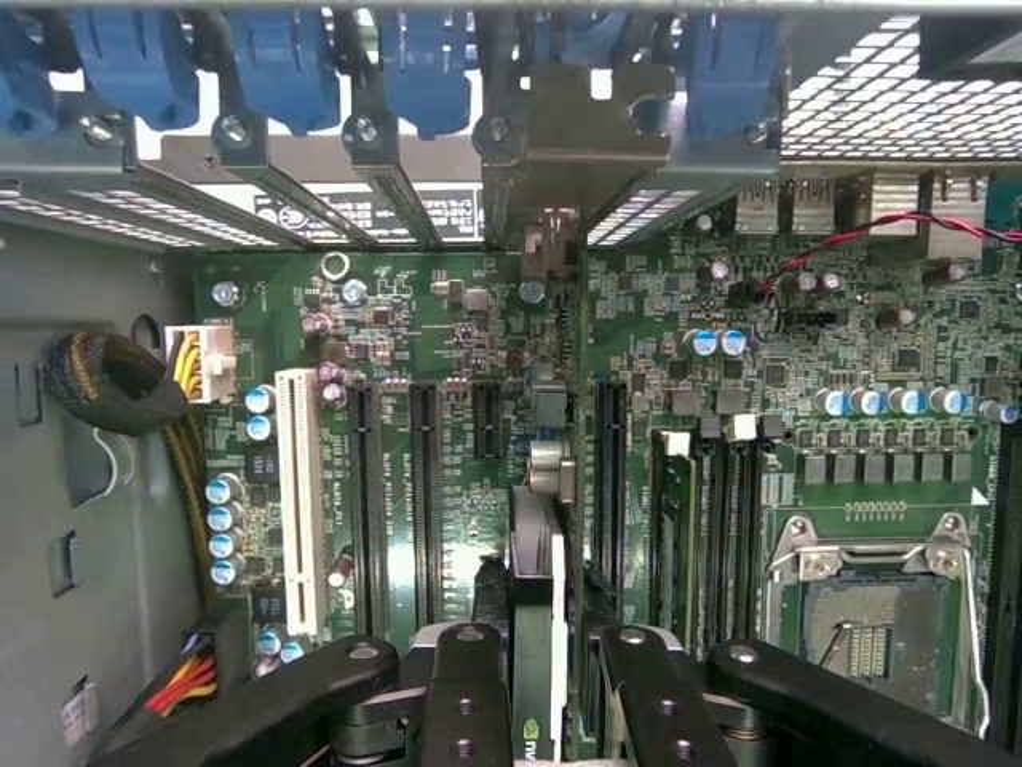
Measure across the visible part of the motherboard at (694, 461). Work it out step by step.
Real size ≈ 27.4 cm
Edge pixels: (208, 423), (996, 485)
Apparent size = √((996 − 208)² + (485 − 423)²) = 790 px
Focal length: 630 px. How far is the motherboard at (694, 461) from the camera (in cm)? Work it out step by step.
Depth = focal length × real size / apparent size = 630 × 27.4 / 790 = 21.9 cm
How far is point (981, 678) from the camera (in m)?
0.225
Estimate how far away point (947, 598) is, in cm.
22.3
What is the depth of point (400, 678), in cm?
9.6
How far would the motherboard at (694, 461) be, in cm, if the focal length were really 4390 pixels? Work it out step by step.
Depth = focal length × real size / apparent size = 4390 × 27.4 / 790 = 152.3 cm
